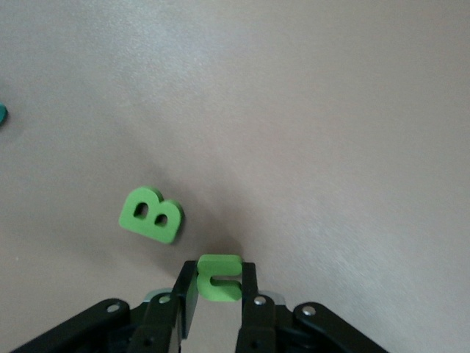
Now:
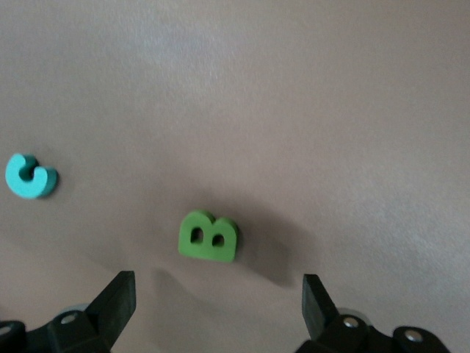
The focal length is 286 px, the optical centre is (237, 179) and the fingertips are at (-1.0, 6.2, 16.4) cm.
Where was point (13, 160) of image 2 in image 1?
out of view
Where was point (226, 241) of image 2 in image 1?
[169, 222]
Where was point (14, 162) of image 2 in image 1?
out of view
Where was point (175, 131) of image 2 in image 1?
[146, 104]
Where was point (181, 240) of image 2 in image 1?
[123, 212]
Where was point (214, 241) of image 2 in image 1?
[157, 220]
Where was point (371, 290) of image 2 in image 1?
[292, 297]
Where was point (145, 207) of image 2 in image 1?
[95, 171]
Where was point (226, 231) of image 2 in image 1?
[171, 213]
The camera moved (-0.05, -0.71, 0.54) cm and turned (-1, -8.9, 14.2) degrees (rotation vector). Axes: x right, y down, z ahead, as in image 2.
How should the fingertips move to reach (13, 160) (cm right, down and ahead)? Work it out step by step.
Same point in image 1: out of view, so can't triangulate
Depth by eye ≈ 15.7 cm
Right of the camera ≈ -12.5 cm
Down from the camera ≈ -1.1 cm
From the fingertips = (right, down, depth) - fingertips = (-12.5, -1.1, 15.7) - (-1.0, 6.2, 16.4) = (-11.5, -7.3, -0.7) cm
Would closing now pinch that exact spot? no
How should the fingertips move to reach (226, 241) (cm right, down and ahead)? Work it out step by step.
Same point in image 1: (169, 222)
Lens distortion: small
Corrected for the turn = (169, 222) rotated by (1, 8.9, -14.2) degrees = (226, 226)
Disparity in y = 226 - 241 = -15 px
Pixels from centre = 226 - 179 = 47 px
Depth = (focal length × move down - pixels from centre × move ahead) / disparity = (286 × (-0.71) - 47 × 0.54) / (-15) = (-203.06 - 25.38) / (-15) = -228.44 / (-15) = 15.2 cm
Right of the camera = (x - centre x) × depth / focal length = (226 - 237) × 15.2 / 286 = -0.6 cm
Down from the camera = (y - centre y) × depth / focal length = (241 - 179) × 15.2 / 286 = 3.3 cm
From the fingertips = (right, down, depth) - fingertips = (-0.6, 3.3, 15.2) - (-1.0, 6.2, 16.4) = (0.4, -2.9, -1.2) cm
Would closing now pinch that exact spot? no
